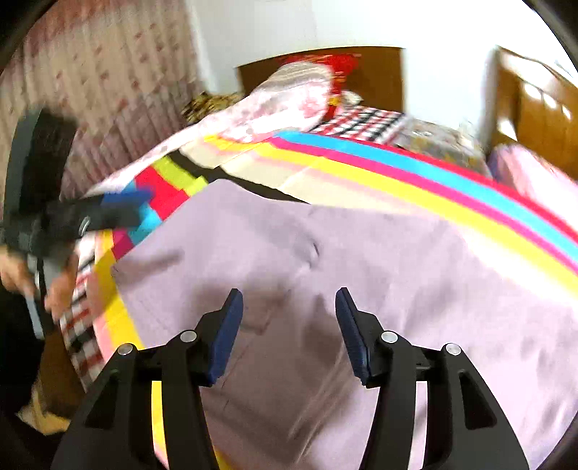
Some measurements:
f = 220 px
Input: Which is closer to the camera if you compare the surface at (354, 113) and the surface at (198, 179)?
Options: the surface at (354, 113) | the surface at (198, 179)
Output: the surface at (198, 179)
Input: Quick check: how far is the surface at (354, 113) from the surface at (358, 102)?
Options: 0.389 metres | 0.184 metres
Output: 0.184 metres
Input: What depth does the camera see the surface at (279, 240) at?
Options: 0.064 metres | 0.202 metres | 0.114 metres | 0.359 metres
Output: 0.202 metres
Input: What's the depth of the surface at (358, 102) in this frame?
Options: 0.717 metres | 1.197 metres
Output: 1.197 metres
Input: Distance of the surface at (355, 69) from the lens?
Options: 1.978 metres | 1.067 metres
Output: 1.067 metres
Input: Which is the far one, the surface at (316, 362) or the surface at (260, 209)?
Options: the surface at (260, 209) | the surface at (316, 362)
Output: the surface at (260, 209)
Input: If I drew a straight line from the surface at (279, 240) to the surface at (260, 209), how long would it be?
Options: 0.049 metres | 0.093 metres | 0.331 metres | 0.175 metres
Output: 0.049 metres
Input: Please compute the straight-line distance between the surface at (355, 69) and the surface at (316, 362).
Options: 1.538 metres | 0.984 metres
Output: 1.538 metres
